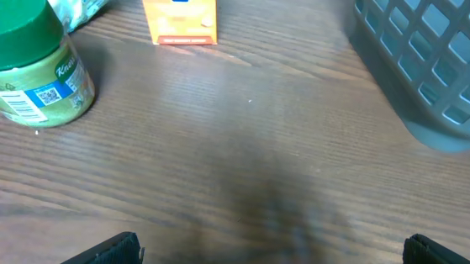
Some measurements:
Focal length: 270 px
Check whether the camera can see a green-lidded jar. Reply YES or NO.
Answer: YES
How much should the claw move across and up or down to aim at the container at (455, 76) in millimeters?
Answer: right: 133, then up: 36
